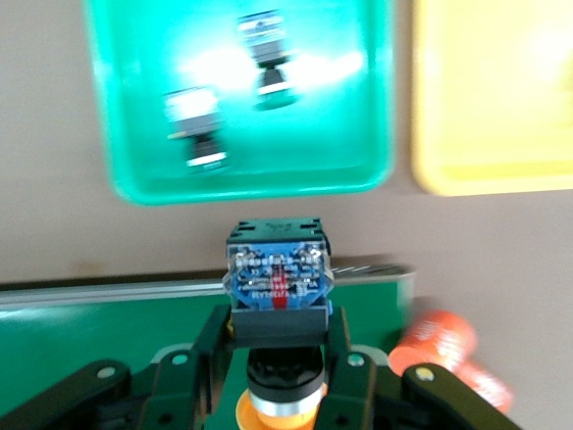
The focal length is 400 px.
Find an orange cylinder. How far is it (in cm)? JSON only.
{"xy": [440, 338], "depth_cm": 36.8}
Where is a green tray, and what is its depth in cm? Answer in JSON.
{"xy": [166, 1], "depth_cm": 34.7}
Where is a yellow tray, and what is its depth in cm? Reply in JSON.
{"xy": [511, 15], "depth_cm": 37.4}
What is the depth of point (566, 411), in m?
0.478
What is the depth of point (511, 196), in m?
0.414
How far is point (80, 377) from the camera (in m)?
0.107
